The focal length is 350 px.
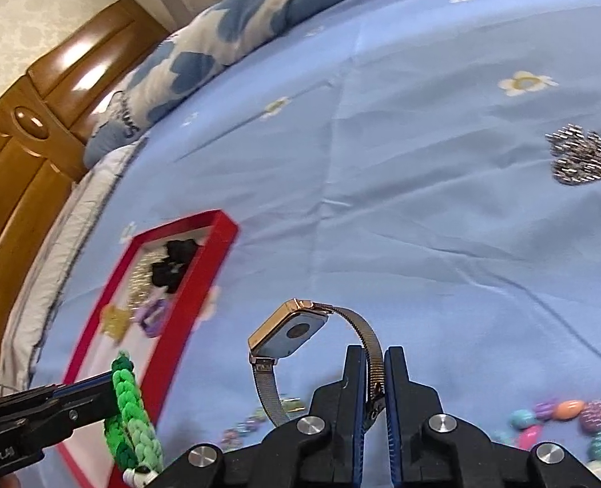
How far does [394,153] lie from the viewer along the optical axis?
0.27m

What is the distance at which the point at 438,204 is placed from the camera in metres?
0.21

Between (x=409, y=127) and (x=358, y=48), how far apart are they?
10.26 inches

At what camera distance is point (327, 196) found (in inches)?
11.28

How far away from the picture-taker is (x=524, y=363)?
0.13m

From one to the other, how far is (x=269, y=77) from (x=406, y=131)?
414 mm

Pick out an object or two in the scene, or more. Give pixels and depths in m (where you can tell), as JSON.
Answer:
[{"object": "rose-gold wristwatch", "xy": [289, 330], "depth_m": 0.147}, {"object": "silver chain", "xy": [589, 156]}, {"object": "colourful bead bracelet", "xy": [564, 424]}]

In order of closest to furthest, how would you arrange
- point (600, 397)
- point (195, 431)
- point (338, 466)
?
point (338, 466)
point (600, 397)
point (195, 431)

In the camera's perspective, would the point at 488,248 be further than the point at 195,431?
No

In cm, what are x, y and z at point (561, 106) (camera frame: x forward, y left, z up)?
(19.8, -19.1, 11.1)

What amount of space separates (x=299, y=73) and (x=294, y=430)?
545mm

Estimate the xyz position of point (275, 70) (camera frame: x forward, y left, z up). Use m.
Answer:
(0.605, 0.058, 0.324)

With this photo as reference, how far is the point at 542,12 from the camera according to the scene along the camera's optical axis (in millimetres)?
285

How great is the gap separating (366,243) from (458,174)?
0.08 m

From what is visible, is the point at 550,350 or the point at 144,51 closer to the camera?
the point at 550,350

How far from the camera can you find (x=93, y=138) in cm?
101.8

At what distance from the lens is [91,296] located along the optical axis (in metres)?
0.52

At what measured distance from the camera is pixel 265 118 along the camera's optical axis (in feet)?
1.56
